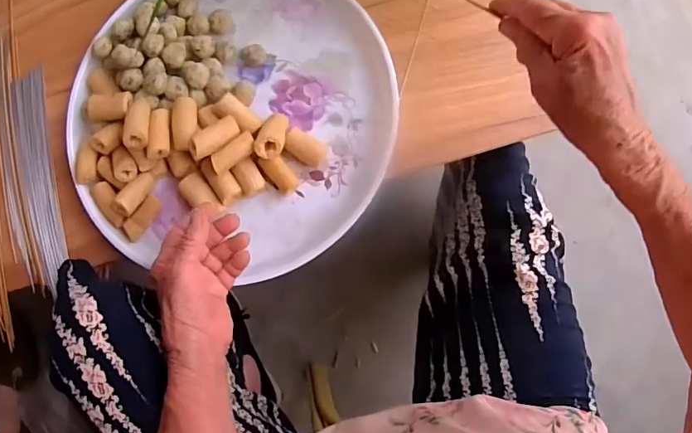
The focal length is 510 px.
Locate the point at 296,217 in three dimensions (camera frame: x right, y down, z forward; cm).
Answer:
(-5.0, 0.2, 50.8)

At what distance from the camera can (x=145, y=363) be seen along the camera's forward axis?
1.248 ft

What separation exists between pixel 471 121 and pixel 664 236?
0.301 meters

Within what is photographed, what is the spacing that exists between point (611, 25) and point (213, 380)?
0.375m

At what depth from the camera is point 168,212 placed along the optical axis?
503mm

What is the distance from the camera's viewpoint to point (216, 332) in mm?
403

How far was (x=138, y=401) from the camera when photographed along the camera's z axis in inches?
14.37

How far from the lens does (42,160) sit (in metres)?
0.508

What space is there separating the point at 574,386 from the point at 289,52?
45.3 centimetres

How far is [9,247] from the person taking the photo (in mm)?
501

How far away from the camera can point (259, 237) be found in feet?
1.671

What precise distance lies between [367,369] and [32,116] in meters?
0.609

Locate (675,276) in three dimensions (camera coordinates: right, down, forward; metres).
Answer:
(0.208, 0.042, 0.275)

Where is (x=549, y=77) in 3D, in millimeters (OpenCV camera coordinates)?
(118, -80, 272)

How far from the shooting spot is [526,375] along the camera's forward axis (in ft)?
1.468

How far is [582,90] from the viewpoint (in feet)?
0.829

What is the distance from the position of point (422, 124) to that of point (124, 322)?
1.180 ft
